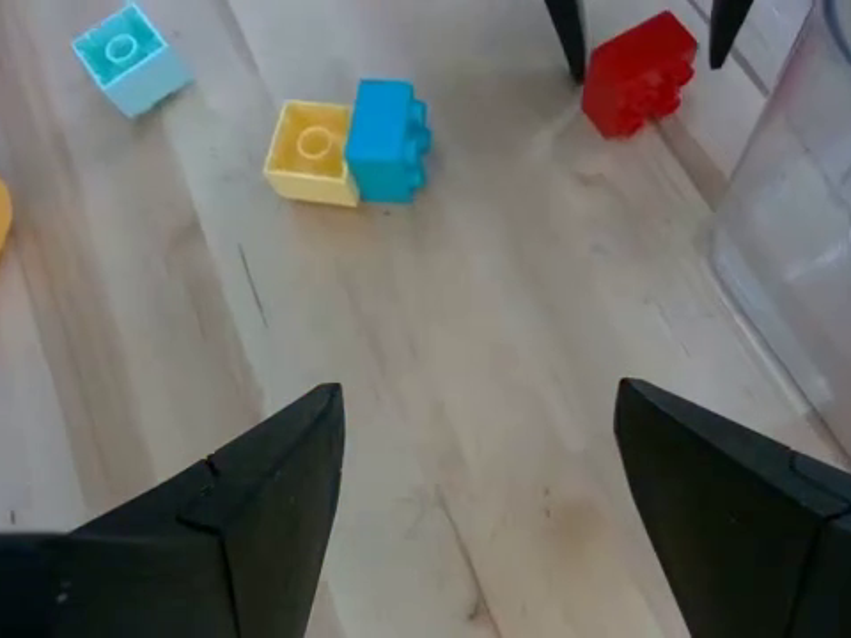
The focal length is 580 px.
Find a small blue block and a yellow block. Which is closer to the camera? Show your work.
Small blue block: pixel (132, 62), depth ≈ 23.5 cm
Yellow block: pixel (305, 165), depth ≈ 21.3 cm
Depths: 21.3 < 23.5
Closer to the camera: yellow block
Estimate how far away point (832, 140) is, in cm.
12.1
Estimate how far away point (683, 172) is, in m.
0.216
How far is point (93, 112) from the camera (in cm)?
25.5
